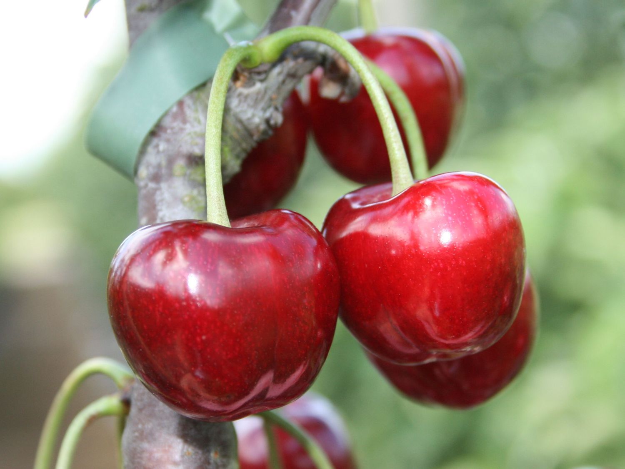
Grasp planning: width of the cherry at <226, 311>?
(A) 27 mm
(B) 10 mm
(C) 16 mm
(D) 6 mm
A
